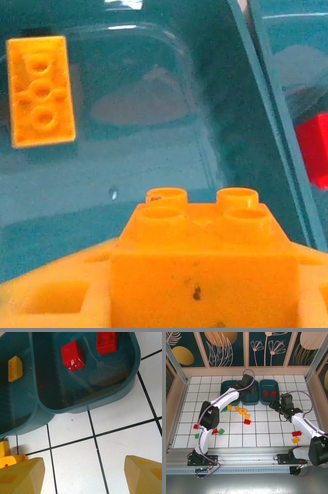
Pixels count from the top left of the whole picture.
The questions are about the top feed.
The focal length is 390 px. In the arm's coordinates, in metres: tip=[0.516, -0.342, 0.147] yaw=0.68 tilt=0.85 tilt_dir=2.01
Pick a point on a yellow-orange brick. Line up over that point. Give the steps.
Yellow-orange brick: at (203, 264)
Going straight down, the gripper lands at: (198, 260)
Error right in the picture ~ -0.011 m
Error up in the picture ~ 0.000 m
Picture right, in the arm's axes = (cos(yaw), sin(yaw)) = (cos(0.68), sin(0.68)) = (0.778, 0.629)
Picture up, in the arm's axes = (-sin(yaw), cos(yaw)) = (-0.629, 0.778)
Move = error right * picture right + error up * picture up = -0.011 * (0.778, 0.629) + 0.000 * (-0.629, 0.778) = (-0.009, -0.007) m
Goal = tip + move = (0.516, -0.342) + (-0.009, -0.007) = (0.507, -0.349) m
Length of the move = sqrt((-0.009)**2 + (-0.007)**2) = 0.011 m
Already lined up (within 0.02 m)? 0.011 < 0.02, so yes
